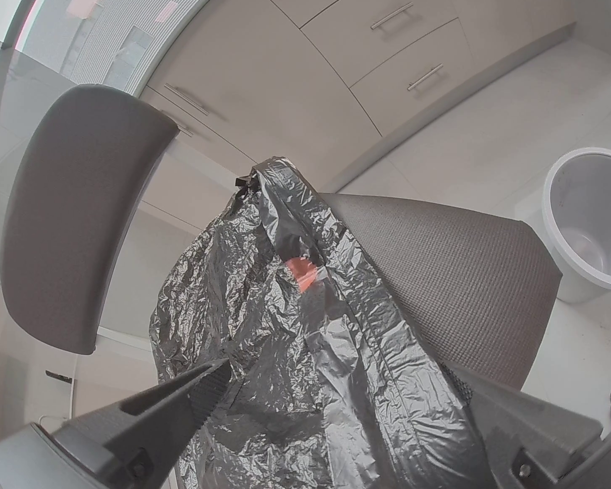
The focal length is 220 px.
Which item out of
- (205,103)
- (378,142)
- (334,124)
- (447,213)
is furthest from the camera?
(378,142)

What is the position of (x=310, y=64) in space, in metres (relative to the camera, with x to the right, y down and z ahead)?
(0.002, -0.501, 0.510)

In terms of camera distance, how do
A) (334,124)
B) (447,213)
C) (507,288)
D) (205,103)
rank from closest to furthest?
(507,288)
(447,213)
(205,103)
(334,124)

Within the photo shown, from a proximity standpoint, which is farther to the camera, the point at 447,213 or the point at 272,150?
the point at 272,150

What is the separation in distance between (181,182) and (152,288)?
0.363 metres

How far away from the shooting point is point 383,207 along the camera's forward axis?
171mm

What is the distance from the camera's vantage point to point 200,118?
0.564m

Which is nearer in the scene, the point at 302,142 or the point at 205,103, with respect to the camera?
the point at 205,103

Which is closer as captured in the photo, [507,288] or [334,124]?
[507,288]

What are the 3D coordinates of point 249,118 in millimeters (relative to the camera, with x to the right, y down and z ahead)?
(-171, -375, 598)

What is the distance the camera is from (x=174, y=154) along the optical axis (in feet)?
0.972

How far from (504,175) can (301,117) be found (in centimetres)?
63.3

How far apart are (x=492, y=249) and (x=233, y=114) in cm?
69.5

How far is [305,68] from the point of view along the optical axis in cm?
51.5

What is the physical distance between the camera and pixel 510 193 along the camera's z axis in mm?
436

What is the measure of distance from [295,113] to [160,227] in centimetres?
63.2

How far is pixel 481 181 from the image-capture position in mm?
511

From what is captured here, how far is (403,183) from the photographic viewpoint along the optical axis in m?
0.710

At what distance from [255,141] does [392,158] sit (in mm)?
520

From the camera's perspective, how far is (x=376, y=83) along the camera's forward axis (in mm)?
565

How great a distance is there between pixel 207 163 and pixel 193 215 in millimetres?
571

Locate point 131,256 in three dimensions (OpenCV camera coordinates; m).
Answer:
(-0.567, 0.031, 0.606)

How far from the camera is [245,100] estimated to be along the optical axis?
55.7 centimetres
